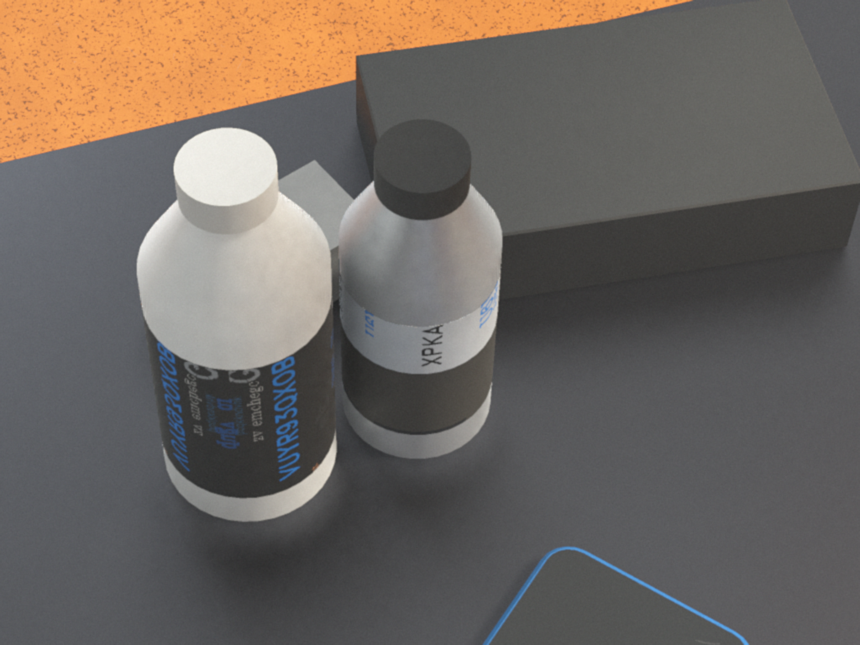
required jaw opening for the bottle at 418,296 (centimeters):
5
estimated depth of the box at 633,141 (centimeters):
77
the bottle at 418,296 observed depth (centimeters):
65
